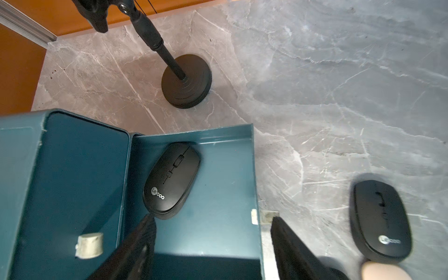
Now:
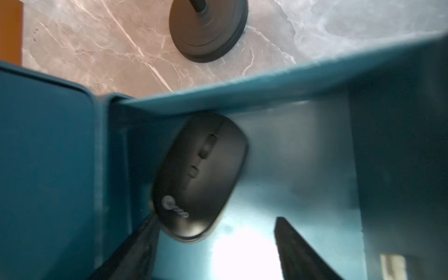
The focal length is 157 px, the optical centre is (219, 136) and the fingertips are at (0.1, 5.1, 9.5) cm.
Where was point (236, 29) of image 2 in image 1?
[202, 92]
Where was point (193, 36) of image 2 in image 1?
[176, 92]
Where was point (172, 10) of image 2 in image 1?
[164, 74]
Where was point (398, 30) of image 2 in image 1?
[287, 102]
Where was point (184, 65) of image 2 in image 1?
[169, 109]
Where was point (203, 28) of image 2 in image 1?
[182, 89]
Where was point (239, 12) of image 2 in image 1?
[205, 83]
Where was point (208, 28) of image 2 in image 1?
[185, 89]
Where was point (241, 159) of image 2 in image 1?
[196, 168]
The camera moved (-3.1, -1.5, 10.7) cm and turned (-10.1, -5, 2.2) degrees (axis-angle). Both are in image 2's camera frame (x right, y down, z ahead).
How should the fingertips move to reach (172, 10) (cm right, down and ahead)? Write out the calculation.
Match in image 1: (164, 74)
Lens distortion: small
Without the rotation = (164, 74) rotated by (10.1, 5, -2.2) degrees = (172, 44)
Disparity in y = 44 - 10 = 34 px
Pixels from centre = 44 - 136 = -92 px
Depth = (focal length * move down - pixels from centre * move ahead) / disparity = (157 * (-1.5) - (-92) * 10.7) / 34 = (-235.5 - (-984.4)) / 34 = 748.9 / 34 = 22.0 cm
Right of the camera ≈ -6.5 cm
Down from the camera ≈ -16.6 cm
From the fingertips = (right, down, depth) - fingertips = (-6.5, -16.6, 22.0) - (0.1, 5.1, 9.5) = (-6.6, -21.7, 12.5) cm
Between the fingers? no
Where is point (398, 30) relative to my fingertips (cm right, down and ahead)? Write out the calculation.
Match in image 1: (287, 102)
Lens distortion: small
Without the rotation = (287, 102) rotated by (10.1, 5, -2.2) degrees = (307, 66)
Disparity in x = 307 - 398 = -91 px
Pixels from centre = 307 - 219 = 88 px
Depth = (focal length * move right - pixels from centre * move ahead) / disparity = (157 * (-3.1) - 88 * 10.7) / (-91) = (-486.7 - 941.6) / (-91) = -1428.3 / (-91) = 15.7 cm
Right of the camera ≈ 18.0 cm
Down from the camera ≈ -9.9 cm
From the fingertips = (right, down, depth) - fingertips = (18.0, -9.9, 15.7) - (0.1, 5.1, 9.5) = (17.9, -15.0, 6.2) cm
Between the fingers? no
